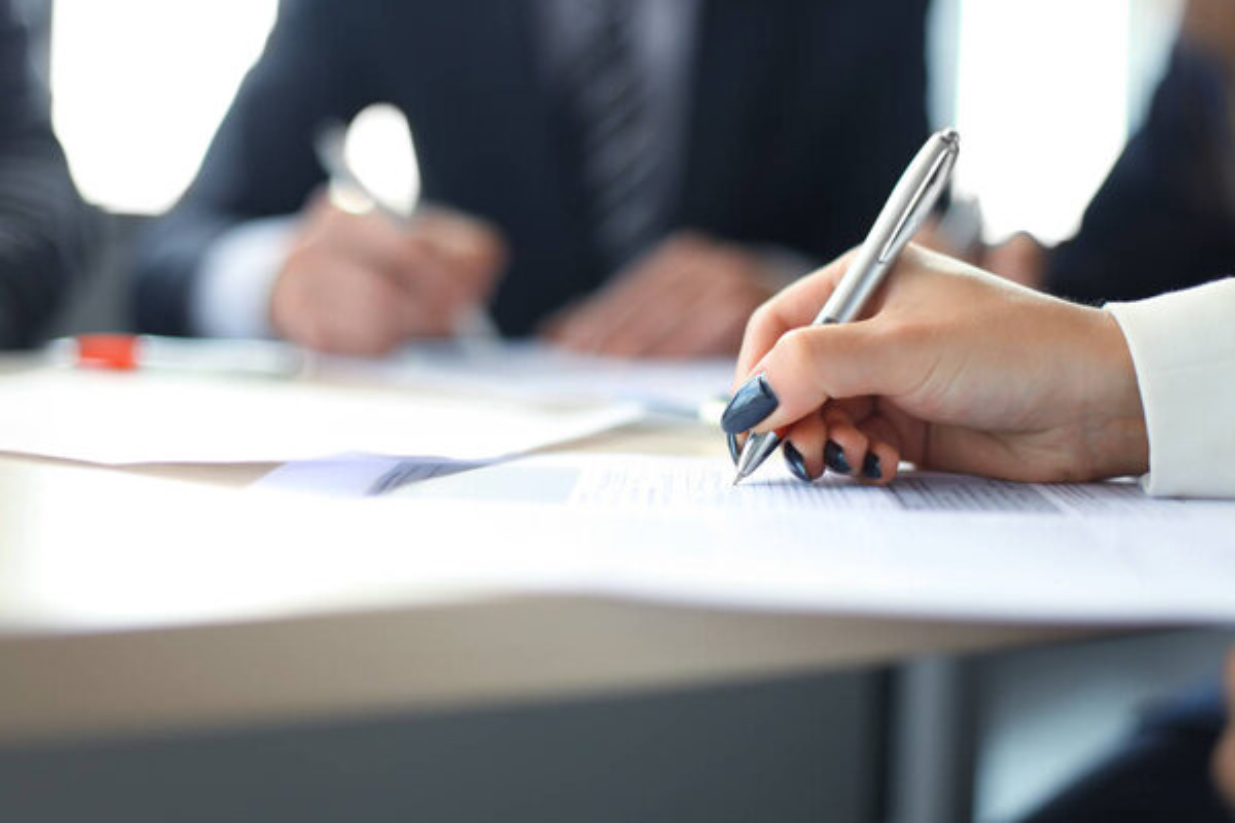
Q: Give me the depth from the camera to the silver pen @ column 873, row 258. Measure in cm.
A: 51.1 cm
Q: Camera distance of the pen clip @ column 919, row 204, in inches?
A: 19.9 in
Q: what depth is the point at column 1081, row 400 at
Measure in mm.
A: 508 mm
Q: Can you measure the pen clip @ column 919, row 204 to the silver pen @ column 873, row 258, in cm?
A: 2.1 cm
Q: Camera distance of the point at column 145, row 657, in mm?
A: 346 mm
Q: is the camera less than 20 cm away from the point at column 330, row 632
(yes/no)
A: no
